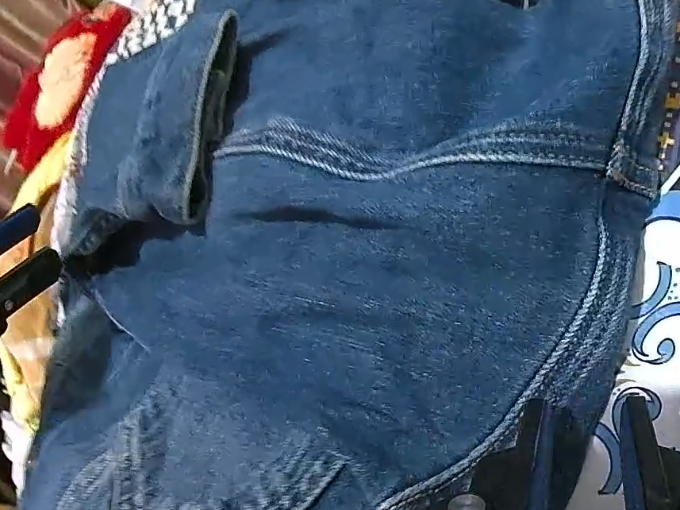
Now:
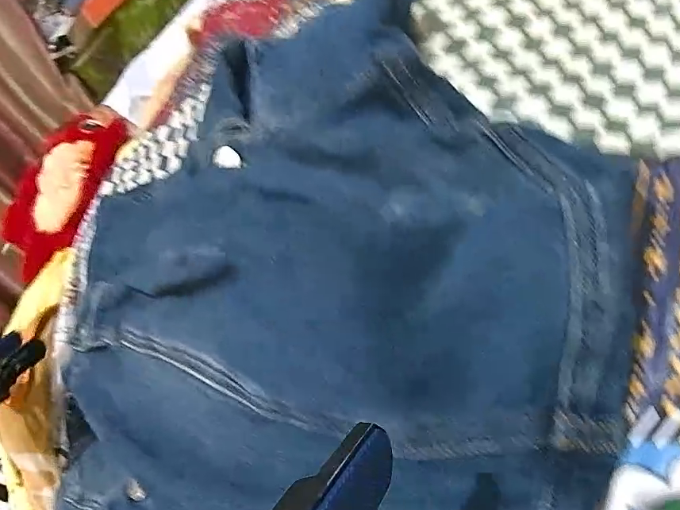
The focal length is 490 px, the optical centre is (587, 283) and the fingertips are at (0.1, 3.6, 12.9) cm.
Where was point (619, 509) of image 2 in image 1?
[649, 263]
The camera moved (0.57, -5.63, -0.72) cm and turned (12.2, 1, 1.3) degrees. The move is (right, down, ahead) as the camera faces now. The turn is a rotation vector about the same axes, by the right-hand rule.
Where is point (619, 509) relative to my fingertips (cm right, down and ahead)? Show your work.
Same point in image 1: (649, 263)
Lens distortion: too large to triangulate
Depth by eye ≈ 16.6 cm
Right of the camera ≈ 1.2 cm
Down from the camera ≈ 8.3 cm
From the fingertips = (right, down, depth) - fingertips = (1.2, 8.3, 16.6) - (0.1, 3.6, 12.9) = (1.1, 4.7, 3.7) cm
Would closing now pinch that exact spot? no
